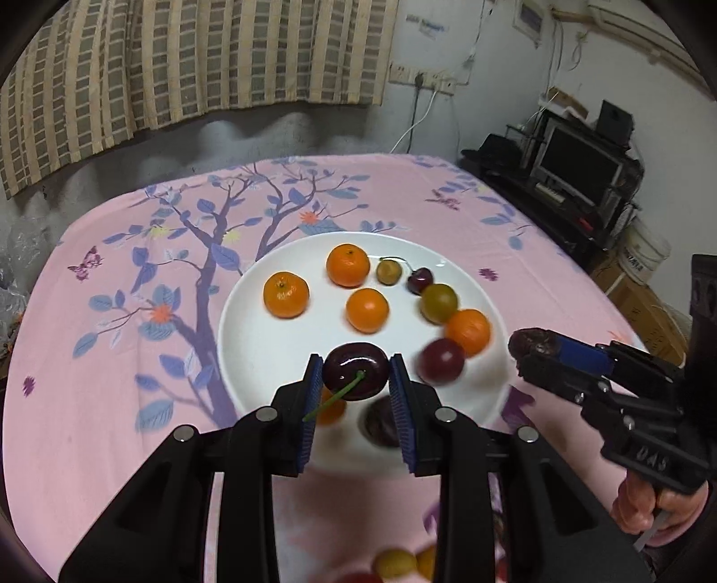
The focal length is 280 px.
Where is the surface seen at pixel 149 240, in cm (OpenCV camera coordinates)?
(-28.7, -7.7, 30.1)

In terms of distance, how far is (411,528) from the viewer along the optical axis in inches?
5.50

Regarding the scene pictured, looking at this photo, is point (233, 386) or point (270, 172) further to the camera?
point (270, 172)

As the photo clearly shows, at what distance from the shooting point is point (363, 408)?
201 millimetres

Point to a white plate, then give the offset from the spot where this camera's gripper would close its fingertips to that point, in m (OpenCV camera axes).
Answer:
(250,341), offset (-0.089, 0.005, 0.092)

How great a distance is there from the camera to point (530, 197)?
2.930 feet

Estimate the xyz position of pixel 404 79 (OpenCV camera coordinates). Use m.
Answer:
(0.195, -0.837, 0.819)

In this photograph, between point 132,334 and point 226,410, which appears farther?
point 132,334

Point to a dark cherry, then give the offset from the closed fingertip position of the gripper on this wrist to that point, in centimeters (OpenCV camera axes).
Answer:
[353, 368], offset (0.0, -0.2, -1.0)

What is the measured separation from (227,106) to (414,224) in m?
0.703

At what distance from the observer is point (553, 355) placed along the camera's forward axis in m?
0.117

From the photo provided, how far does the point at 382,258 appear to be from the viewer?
1.031 ft

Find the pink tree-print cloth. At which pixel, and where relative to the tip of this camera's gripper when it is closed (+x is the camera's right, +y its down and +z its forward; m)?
[134, 314], offset (-0.238, -0.014, 0.097)

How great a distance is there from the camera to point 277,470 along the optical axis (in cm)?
6.6

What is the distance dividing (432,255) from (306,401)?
0.838ft

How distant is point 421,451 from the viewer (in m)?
0.067

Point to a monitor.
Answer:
[578,166]

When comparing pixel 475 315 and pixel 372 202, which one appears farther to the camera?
pixel 372 202

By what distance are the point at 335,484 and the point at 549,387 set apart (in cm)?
15.1

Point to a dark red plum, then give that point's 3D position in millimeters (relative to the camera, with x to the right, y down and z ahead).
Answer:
(442, 362), at (67, 51, 200)

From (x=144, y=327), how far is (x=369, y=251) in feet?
0.867

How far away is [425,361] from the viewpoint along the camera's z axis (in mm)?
206
